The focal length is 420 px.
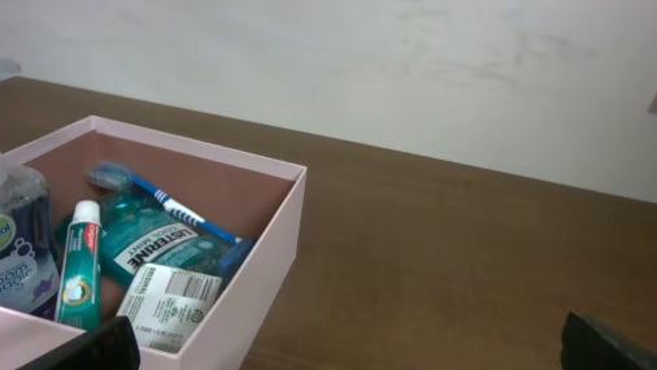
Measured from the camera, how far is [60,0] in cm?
60.6

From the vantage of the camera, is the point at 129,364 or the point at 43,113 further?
the point at 43,113

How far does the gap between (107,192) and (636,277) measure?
0.531 m

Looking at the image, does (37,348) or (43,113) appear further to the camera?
(43,113)

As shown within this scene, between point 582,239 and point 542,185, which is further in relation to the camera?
point 542,185

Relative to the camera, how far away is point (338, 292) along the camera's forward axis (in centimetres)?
35.3

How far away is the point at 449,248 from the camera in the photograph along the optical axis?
43.2cm

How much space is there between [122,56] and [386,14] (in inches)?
15.39

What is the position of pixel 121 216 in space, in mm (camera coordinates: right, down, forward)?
(-165, 25, 339)

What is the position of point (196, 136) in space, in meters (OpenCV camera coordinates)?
(-0.177, -0.065, 0.572)

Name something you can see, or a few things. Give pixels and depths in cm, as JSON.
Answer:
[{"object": "mouthwash bottle", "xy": [160, 246], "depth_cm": 31.5}, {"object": "container", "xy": [234, 308], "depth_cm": 23.5}, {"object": "toothbrush", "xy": [168, 203], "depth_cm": 36.6}, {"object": "toothpaste tube", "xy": [81, 266], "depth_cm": 28.5}]

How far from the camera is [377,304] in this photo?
1.142 ft

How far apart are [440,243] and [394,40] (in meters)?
0.281

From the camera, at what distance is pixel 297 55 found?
0.587 m

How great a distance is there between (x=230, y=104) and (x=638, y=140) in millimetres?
582

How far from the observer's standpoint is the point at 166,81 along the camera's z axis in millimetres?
638

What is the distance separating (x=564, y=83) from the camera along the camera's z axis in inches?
21.52

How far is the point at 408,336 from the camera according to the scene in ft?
1.057
